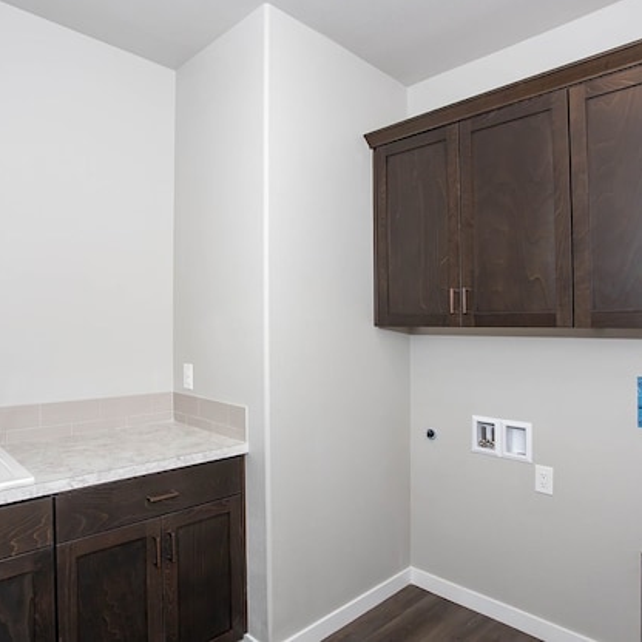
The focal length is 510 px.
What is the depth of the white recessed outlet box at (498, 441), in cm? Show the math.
Edge pixels: (472, 434), (532, 442)
Physical size ≈ 28.3 cm
Apparent size = √((532 − 472)² + (442 − 434)²) = 61 px
Depth = focal length × physical size / apparent size = 510 × 28.3 / 61 = 236.6 cm
